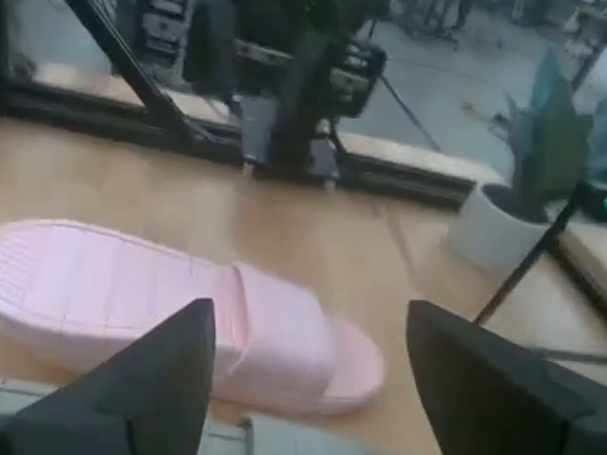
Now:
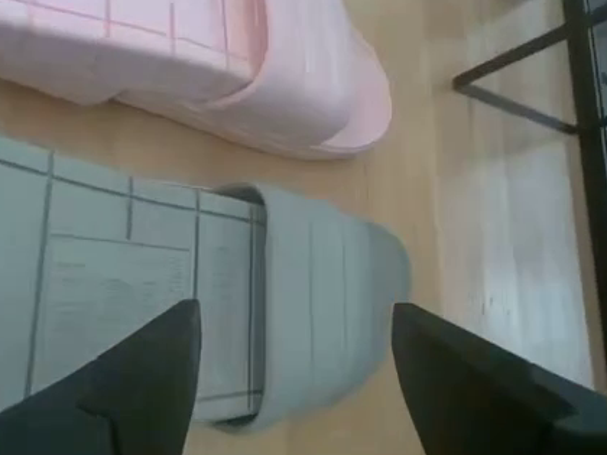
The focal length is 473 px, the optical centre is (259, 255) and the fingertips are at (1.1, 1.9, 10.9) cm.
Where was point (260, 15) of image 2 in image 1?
[243, 310]
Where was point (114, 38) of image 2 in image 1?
[109, 334]
